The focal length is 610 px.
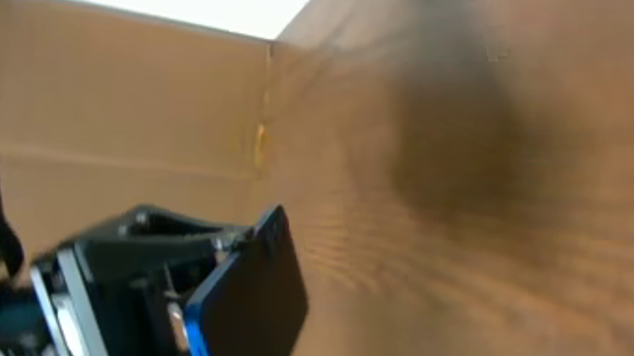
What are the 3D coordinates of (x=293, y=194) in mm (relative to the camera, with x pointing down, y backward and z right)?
(22, -771, -26)

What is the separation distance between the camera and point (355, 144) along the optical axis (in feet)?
1.888

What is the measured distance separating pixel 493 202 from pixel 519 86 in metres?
0.068

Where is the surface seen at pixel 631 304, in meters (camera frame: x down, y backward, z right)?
(0.053, -0.235, 0.131)

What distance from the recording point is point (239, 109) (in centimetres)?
97.6

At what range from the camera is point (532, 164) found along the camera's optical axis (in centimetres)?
31.3

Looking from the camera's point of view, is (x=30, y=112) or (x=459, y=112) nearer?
(x=459, y=112)

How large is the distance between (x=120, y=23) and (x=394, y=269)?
660 millimetres

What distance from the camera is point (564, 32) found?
0.301m

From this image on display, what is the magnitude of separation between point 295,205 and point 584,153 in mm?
508

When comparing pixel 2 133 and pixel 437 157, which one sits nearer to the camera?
pixel 437 157

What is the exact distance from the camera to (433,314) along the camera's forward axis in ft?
1.296

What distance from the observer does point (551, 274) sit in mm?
286

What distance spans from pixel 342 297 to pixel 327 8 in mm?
344

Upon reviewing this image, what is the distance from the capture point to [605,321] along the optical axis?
24.8cm

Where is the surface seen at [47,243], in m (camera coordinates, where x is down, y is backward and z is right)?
(0.093, -0.898, -0.371)

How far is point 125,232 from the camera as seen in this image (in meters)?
0.319

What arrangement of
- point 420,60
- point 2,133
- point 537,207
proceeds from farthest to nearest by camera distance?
1. point 2,133
2. point 420,60
3. point 537,207

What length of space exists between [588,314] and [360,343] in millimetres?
278

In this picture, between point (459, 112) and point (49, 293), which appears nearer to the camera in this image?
point (49, 293)

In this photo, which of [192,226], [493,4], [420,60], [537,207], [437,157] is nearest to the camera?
[537,207]

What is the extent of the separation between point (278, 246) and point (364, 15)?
0.312 metres

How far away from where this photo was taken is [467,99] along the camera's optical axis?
0.387 metres
